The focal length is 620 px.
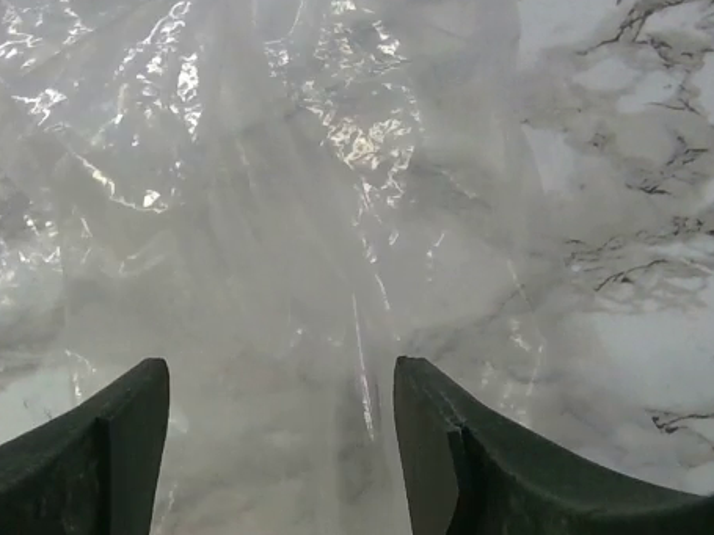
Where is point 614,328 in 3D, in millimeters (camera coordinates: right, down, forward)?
(100, 24, 248)

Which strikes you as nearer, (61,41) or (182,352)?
(182,352)

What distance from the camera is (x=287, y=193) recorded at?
0.268m

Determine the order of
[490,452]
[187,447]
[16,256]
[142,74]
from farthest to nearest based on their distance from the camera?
1. [142,74]
2. [16,256]
3. [187,447]
4. [490,452]

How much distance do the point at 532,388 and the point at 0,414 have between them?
21.9cm

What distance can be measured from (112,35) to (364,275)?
0.172 m

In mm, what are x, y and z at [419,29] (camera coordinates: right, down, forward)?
(28, -108, 287)

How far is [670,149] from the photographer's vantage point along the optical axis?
26.7 centimetres

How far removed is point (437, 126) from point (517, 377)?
0.366 feet

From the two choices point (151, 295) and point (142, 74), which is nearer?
point (151, 295)

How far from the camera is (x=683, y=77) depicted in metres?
0.275

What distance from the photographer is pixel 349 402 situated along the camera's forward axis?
0.244 metres

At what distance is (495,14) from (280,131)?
0.110m

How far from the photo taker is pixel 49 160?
277 mm

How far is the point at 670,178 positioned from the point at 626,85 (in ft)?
0.147

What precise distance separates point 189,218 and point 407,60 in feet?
0.395

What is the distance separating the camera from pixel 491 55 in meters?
0.282

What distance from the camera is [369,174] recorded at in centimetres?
26.9

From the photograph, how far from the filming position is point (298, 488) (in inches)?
9.26

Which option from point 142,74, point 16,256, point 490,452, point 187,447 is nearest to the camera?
point 490,452

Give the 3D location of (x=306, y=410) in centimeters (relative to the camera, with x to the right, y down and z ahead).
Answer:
(-2.0, 5.7, 24.3)

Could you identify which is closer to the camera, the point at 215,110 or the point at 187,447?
the point at 187,447

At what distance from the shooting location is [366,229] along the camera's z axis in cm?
26.3
